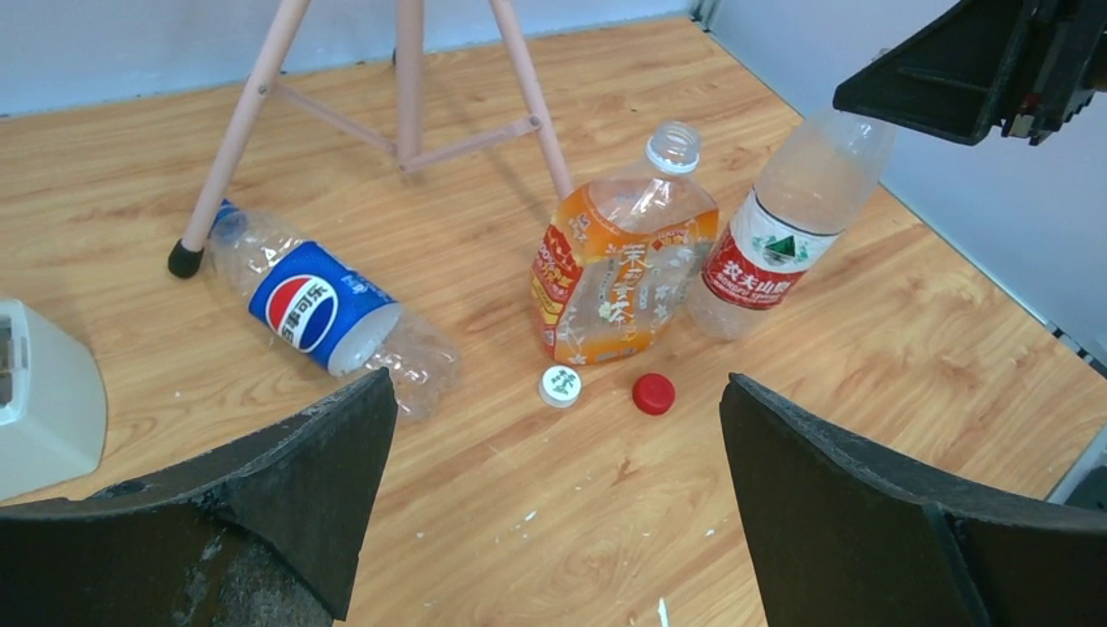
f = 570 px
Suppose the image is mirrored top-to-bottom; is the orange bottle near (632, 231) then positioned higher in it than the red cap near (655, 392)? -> no
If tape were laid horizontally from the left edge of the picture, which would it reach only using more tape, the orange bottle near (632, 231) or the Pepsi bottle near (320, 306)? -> the orange bottle
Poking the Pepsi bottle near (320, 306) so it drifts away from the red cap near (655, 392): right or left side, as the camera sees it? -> right
